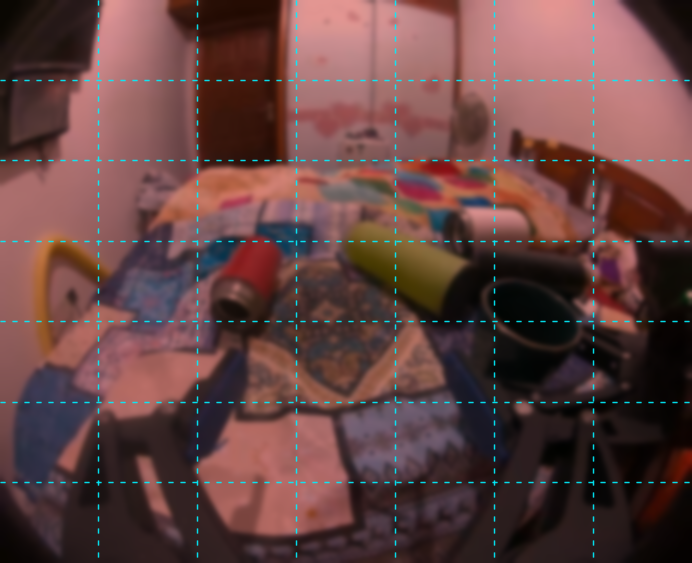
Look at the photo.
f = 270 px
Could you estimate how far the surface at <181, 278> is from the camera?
Roughly 49.1 centimeters.
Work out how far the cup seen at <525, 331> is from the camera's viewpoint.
That's 16.5 centimeters.
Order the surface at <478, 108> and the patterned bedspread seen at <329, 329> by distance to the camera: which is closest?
Pretty sure it's the patterned bedspread seen at <329, 329>.
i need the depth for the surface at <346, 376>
It's about 20.5 centimeters away.
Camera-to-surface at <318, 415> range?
Close to 17.1 centimeters.
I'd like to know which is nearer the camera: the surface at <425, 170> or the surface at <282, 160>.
The surface at <425, 170> is closer to the camera.
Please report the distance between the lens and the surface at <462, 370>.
About 9.2 centimeters.
